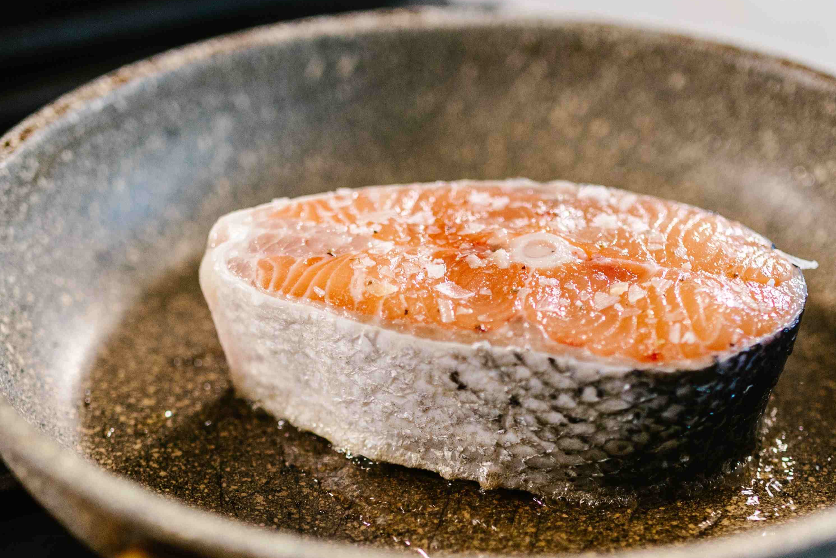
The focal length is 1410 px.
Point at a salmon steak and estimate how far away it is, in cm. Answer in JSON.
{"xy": [509, 327], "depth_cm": 32.4}
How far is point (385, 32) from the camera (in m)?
0.424
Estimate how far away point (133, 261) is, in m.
0.402
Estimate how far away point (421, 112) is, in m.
0.435
